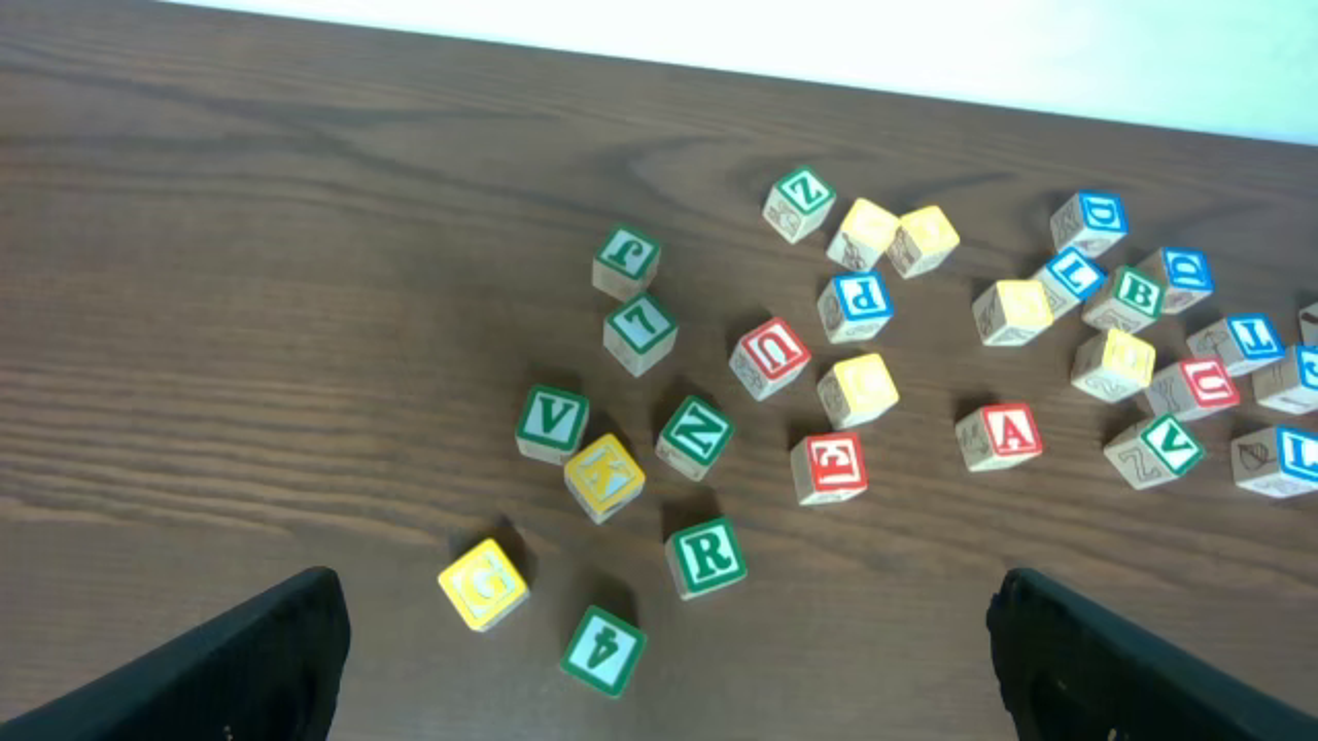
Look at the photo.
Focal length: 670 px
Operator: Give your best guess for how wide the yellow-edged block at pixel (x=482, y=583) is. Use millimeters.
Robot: 30 millimeters
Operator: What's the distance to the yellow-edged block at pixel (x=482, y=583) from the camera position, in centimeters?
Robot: 30.4 centimeters
